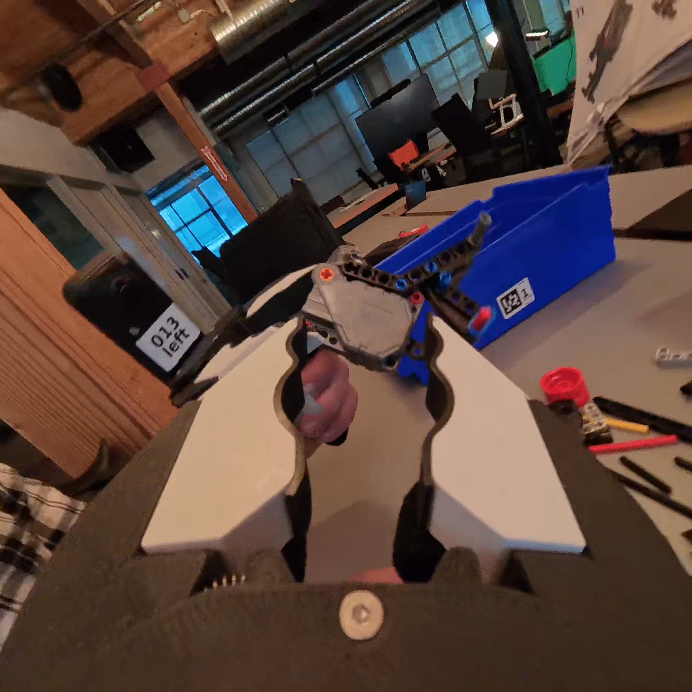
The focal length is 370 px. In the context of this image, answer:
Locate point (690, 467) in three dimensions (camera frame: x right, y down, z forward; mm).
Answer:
(192, 68, 196)

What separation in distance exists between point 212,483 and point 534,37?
6795 mm

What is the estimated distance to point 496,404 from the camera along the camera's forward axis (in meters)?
0.088

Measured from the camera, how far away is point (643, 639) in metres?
0.047

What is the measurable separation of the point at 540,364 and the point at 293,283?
254 mm

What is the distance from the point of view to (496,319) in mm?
401

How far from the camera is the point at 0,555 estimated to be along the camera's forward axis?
276mm

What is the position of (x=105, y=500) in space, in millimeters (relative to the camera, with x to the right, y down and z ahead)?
(-43, 28, 70)

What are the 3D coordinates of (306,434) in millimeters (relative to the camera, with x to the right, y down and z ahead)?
(-26, 60, 254)

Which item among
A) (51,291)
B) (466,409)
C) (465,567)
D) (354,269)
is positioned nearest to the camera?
(465,567)

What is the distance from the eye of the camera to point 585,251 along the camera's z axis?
15.57 inches

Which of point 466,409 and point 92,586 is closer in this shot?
point 92,586

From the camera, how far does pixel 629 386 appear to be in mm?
266

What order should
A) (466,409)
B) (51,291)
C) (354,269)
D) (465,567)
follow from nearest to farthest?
(465,567) < (466,409) < (354,269) < (51,291)

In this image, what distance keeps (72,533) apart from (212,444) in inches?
1.02

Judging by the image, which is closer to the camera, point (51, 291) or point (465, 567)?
point (465, 567)

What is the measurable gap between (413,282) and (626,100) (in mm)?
221

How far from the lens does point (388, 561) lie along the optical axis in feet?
0.853

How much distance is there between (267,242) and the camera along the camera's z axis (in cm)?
113.5

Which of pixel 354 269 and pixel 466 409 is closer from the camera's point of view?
pixel 466 409

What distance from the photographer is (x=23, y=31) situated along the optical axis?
11.488 feet

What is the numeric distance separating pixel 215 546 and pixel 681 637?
0.069 metres

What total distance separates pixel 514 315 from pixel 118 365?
619mm
